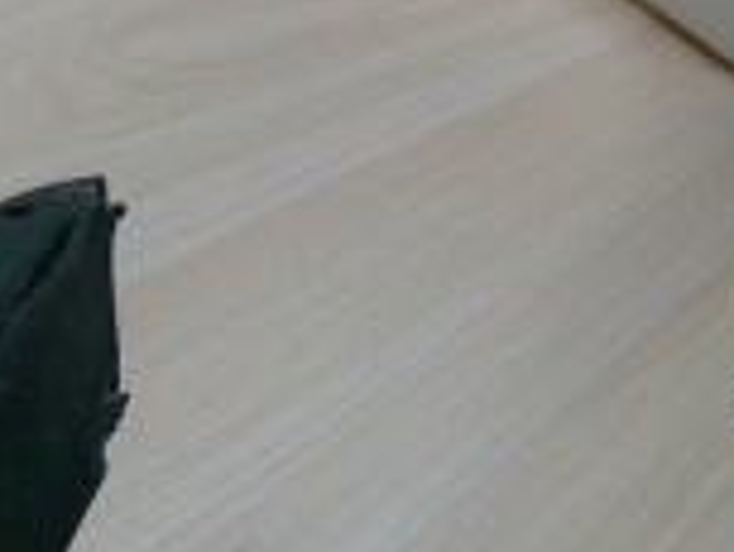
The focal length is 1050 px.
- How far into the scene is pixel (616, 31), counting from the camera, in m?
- 0.363 m
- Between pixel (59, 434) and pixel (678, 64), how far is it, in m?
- 0.314 m
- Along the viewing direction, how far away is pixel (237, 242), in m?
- 0.246 m
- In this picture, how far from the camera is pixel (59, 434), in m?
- 0.084 m
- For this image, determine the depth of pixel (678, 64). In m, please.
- 0.356 m
